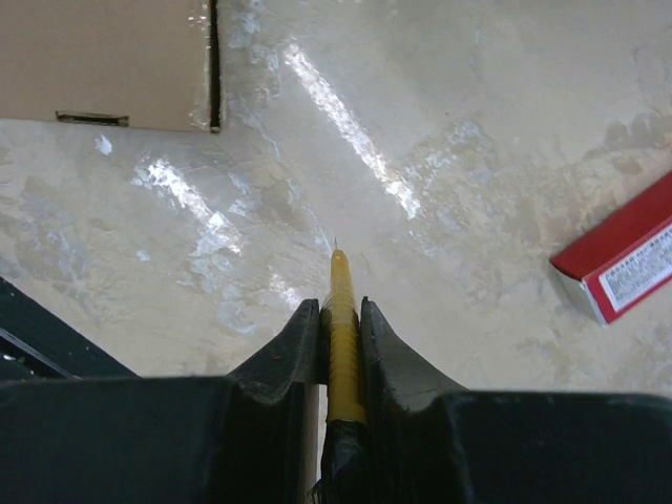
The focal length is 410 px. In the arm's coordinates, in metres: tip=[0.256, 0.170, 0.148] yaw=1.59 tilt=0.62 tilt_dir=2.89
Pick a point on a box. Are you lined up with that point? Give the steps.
Box: pixel (620, 263)
Where the gripper would land, going straight down: (340, 307)
Gap right in the picture ≈ 0.215 m
Gap up in the picture ≈ -0.023 m (as if seen from straight overhead; perspective puts the point's pixel above the landing spot)
Picture right, in the arm's axes = (cos(yaw), sin(yaw)) = (cos(1.59), sin(1.59)) = (-0.019, 1.000)
Picture up, in the arm's axes = (-sin(yaw), cos(yaw)) = (-1.000, -0.019)
Move = gap right * picture right + gap up * picture up = 0.215 * (-0.019, 1.000) + (-0.023) * (-1.000, -0.019) = (0.019, 0.215) m
Goal = tip + move = (0.256, 0.170) + (0.019, 0.215) = (0.275, 0.385) m
Length of the move = sqrt(0.019^2 + 0.215^2) = 0.216 m
Lined up (within 0.02 m)? 0.216 >= 0.02, so no
